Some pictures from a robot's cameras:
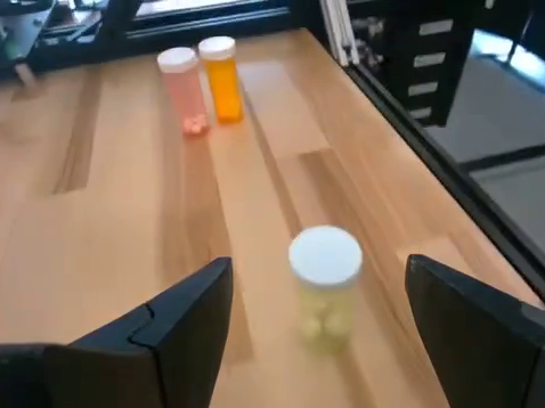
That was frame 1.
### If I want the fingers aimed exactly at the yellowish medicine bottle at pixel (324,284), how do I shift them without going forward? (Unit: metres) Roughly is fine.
Move 0.00 m right and 0.01 m down to align with the yellowish medicine bottle at pixel (324,284).

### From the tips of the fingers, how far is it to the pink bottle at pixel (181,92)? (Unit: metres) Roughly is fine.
Approximately 0.21 m.

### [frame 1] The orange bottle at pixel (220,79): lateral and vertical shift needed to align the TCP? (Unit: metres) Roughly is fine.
0.06 m left and 0.05 m up to line up with the orange bottle at pixel (220,79).

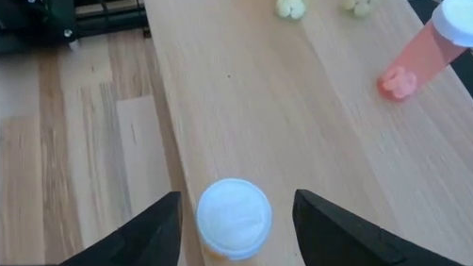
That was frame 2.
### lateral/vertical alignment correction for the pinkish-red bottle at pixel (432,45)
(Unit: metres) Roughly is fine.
Shift it 0.10 m right and 0.05 m up.

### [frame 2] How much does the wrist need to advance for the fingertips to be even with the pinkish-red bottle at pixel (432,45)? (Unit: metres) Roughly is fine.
The pinkish-red bottle at pixel (432,45) is 0.07 m ahead.

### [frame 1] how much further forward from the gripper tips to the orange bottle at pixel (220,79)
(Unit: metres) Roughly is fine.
0.20 m forward.

